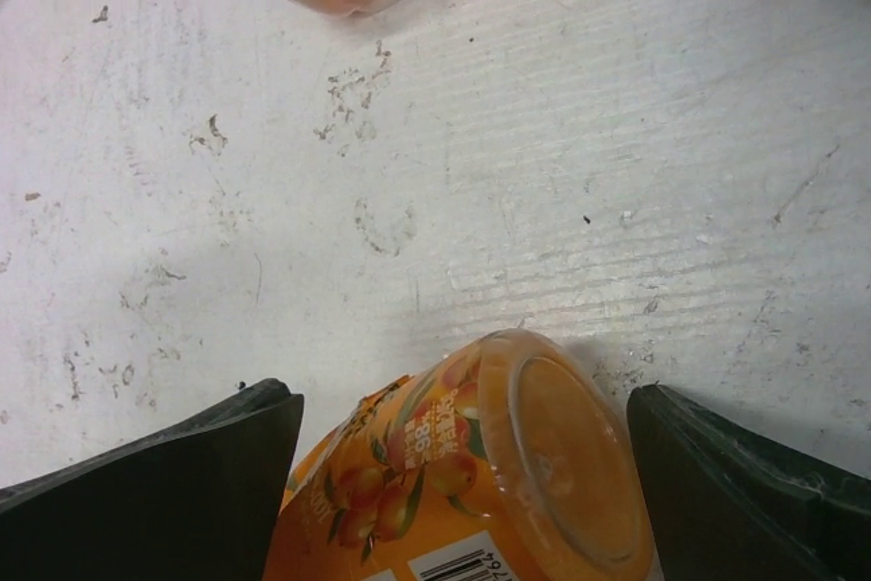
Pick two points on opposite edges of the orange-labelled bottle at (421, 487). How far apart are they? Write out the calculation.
Actual size ≈ 8.0 cm
Edges: (294, 490), (638, 484)
Size in the image = √((638 - 294)² + (490 - 484)²) = 344 px
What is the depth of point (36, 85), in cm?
27.9
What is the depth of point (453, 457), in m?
0.11
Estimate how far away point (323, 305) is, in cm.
20.0
